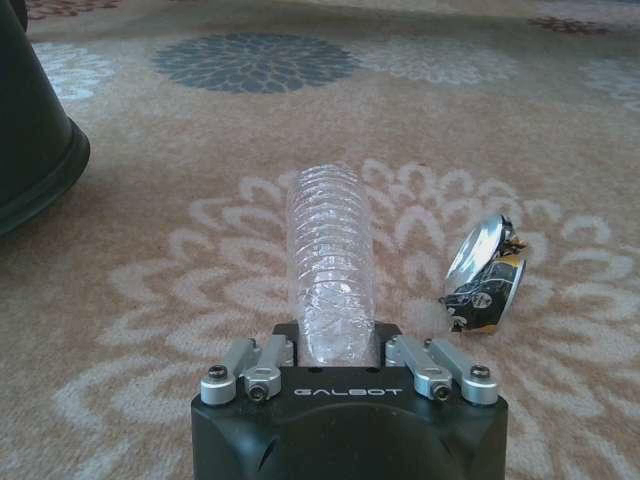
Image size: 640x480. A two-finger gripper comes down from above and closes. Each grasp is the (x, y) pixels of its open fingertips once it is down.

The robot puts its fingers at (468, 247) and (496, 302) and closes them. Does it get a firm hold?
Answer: No

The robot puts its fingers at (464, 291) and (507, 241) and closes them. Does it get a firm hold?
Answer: No

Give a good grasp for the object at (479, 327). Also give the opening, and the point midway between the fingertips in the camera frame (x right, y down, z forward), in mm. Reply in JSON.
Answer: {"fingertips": [[439, 261], [534, 294]], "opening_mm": 60, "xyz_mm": [109, 23, 251]}

